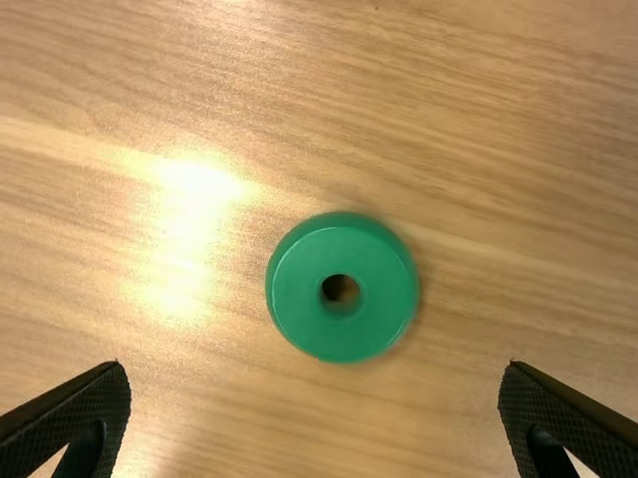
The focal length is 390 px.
As far as I can tell, the surface at (299,210) is 158 mm from the camera.
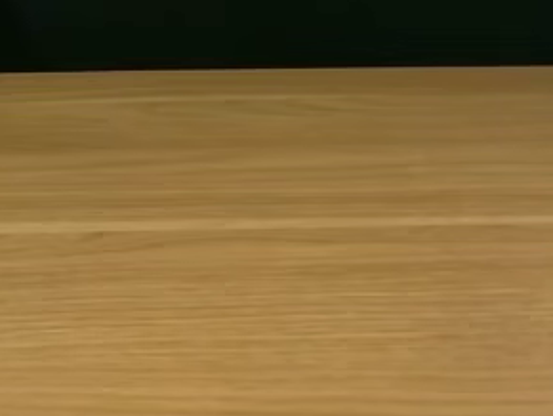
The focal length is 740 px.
As far as I can tell, the surface at (538,60) is 741 mm from the camera.
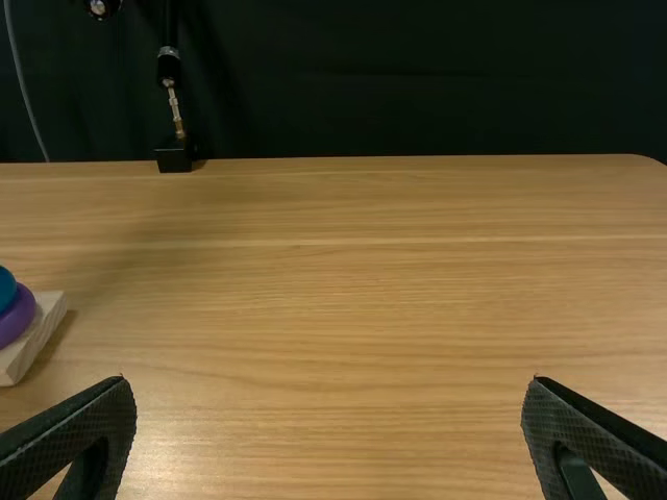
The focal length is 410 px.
As far as I can tell, the surface at (519,230) is 431 mm from the camera.
